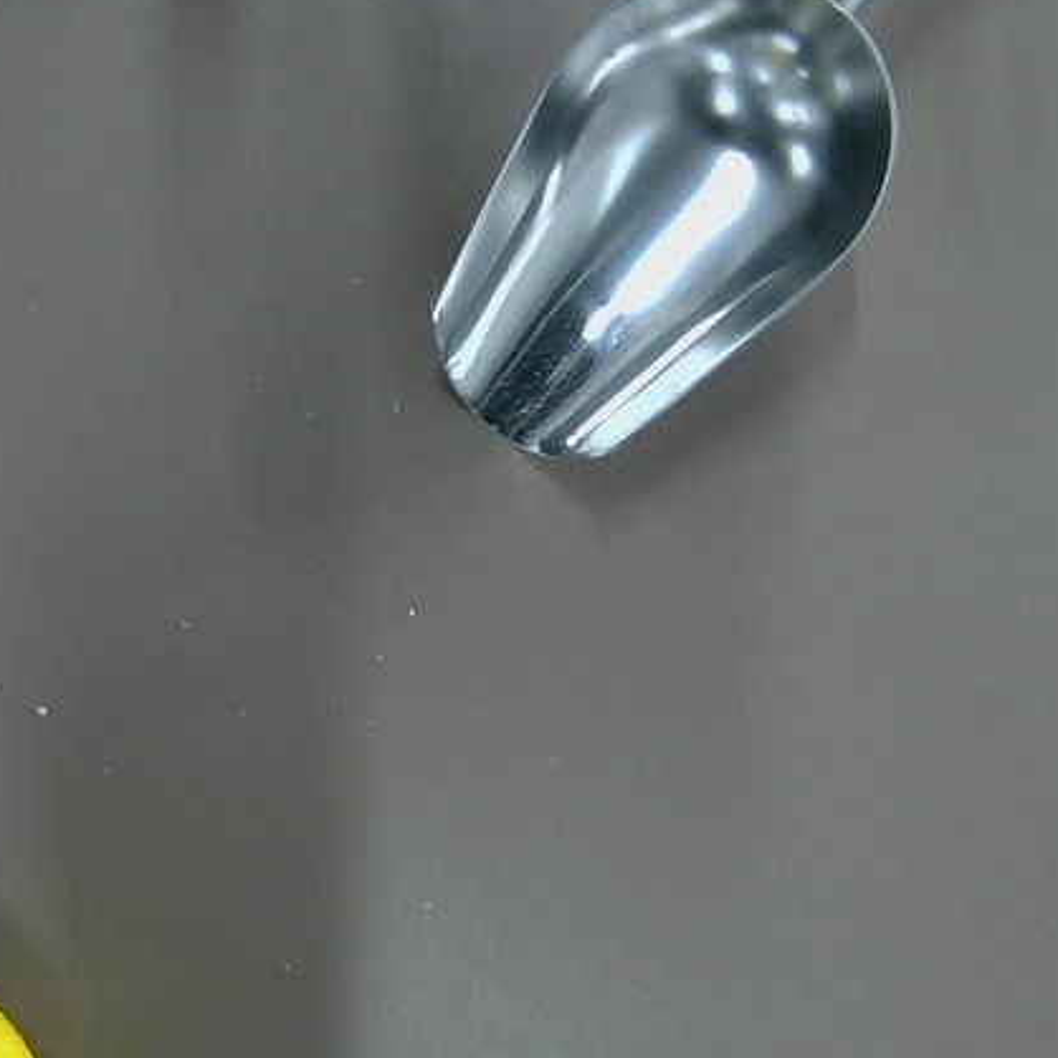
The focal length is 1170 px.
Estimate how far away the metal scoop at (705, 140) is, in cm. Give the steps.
Physical size ≈ 9.5 cm
Endpoints: (592, 27), (832, 267)
Size in the image = √((832 - 592)² + (267 - 27)²) = 339 px
Depth = focal length · physical size / size in the image = 1170 · 9.5 / 339 = 32.8 cm
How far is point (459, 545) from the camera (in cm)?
35.9
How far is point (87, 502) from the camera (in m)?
0.368
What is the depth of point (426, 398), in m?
0.364
